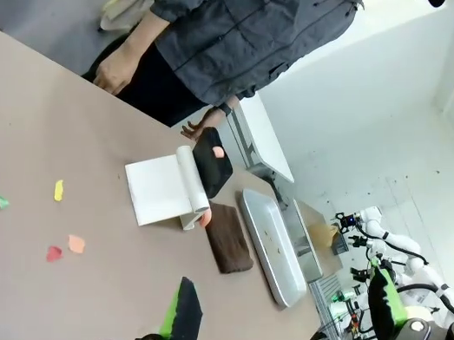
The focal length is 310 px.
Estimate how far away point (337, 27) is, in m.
0.846
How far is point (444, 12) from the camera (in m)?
2.098
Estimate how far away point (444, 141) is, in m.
3.806
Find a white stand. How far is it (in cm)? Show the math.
Position in the image: (166, 187)
Edge pixels: (133, 205), (201, 183)
Size in the image = √((201 − 133)² + (205 − 183)²) = 71 px
Physical size ≈ 11.1 cm
Distance from the camera = focal length × physical size / size in the image = 310 × 11.1 / 71 = 48.5 cm
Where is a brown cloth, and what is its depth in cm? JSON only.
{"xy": [225, 233], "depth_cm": 69.5}
